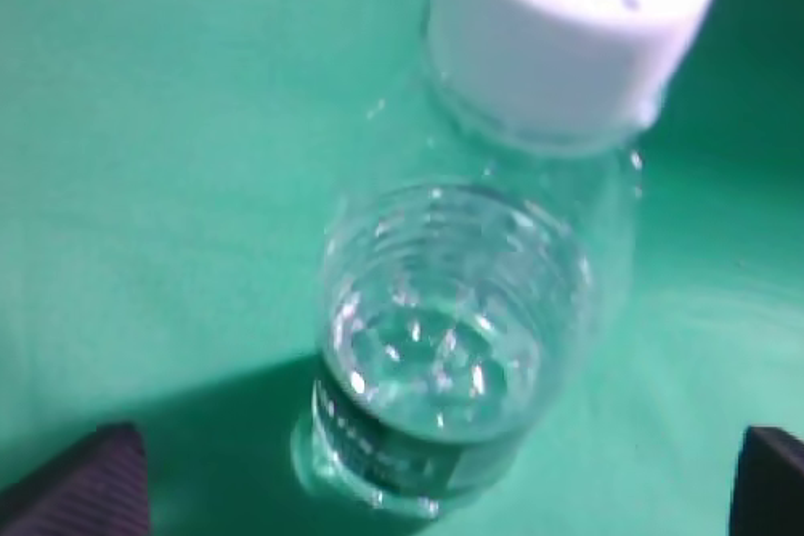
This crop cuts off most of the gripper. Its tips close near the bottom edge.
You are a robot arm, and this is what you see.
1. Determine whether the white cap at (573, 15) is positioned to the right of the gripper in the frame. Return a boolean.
True
